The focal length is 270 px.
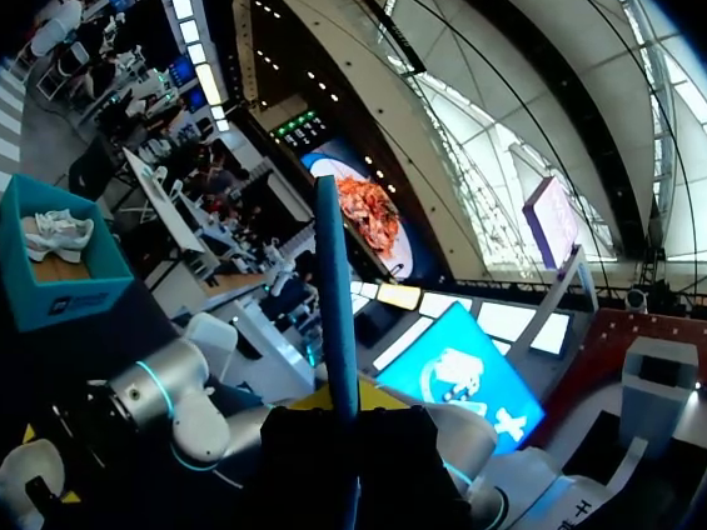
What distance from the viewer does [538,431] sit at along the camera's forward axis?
4.760 feet

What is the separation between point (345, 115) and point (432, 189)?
111.10 inches

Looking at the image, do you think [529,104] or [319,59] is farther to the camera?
[319,59]

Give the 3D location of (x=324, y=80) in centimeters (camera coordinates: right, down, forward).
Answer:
(-69.1, -455.9, 534.5)

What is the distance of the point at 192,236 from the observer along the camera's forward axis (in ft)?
6.822

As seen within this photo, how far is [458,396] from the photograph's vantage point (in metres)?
1.238

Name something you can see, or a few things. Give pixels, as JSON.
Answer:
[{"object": "thin blue strip", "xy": [335, 288]}]

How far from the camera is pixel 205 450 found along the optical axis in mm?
273

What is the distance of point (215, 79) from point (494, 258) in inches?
343.15

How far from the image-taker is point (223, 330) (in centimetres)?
125.7

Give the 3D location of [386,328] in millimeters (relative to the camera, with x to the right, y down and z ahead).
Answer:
(702, 1354, 5555)

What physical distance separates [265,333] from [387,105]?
528.6cm

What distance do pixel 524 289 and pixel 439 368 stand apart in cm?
412.5

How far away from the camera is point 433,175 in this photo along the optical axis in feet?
18.450

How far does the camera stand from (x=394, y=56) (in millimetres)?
4286

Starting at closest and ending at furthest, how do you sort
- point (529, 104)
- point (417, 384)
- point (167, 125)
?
point (417, 384) < point (529, 104) < point (167, 125)

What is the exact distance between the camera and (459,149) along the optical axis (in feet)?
15.705

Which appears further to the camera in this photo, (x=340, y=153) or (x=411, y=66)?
(x=340, y=153)
